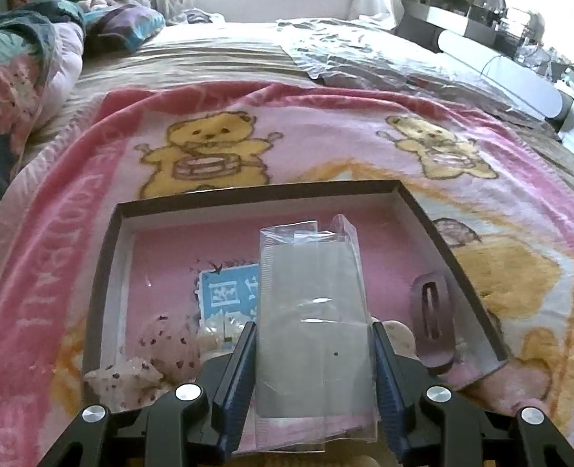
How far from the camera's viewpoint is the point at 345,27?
1.351 metres

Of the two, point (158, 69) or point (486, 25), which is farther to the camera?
point (486, 25)

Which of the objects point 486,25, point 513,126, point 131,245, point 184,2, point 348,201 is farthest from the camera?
point 184,2

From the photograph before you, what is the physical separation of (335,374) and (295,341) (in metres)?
0.018

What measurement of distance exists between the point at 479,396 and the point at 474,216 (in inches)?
9.60

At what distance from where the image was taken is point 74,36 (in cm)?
61.6

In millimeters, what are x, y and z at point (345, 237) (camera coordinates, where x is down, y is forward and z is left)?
(1, 136, -25)

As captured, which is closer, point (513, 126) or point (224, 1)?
point (513, 126)

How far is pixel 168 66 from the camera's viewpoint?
29.38 inches

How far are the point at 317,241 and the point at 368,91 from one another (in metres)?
0.564

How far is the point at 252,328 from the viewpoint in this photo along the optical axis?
111 millimetres

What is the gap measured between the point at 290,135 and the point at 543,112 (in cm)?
158.8

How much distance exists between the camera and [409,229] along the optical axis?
12.71 inches

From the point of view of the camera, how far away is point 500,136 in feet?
1.901

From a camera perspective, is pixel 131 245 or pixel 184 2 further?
pixel 184 2

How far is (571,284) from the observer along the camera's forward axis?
295 millimetres

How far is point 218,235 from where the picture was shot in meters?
0.308

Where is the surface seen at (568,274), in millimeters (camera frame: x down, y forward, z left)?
(47, 306, -372)

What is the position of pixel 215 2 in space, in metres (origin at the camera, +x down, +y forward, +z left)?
(-1.808, 2.021, 0.593)

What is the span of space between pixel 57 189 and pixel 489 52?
7.027 ft

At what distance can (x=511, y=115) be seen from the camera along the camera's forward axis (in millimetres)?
719

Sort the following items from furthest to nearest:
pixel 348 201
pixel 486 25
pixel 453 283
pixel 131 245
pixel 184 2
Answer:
pixel 184 2, pixel 486 25, pixel 348 201, pixel 131 245, pixel 453 283

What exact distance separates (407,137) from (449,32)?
1988mm
